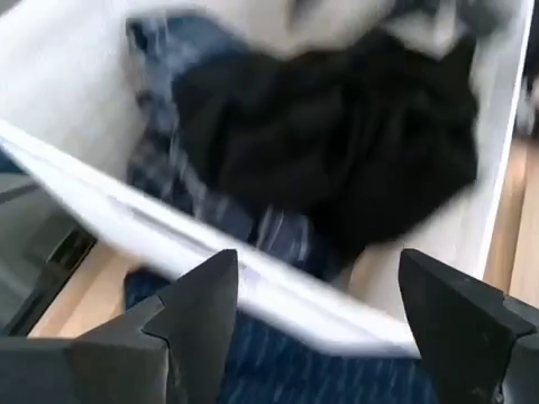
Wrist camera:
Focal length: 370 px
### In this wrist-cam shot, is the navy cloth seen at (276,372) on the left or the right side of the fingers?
left

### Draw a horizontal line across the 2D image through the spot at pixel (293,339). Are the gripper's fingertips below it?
no

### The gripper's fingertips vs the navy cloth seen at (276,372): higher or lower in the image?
higher

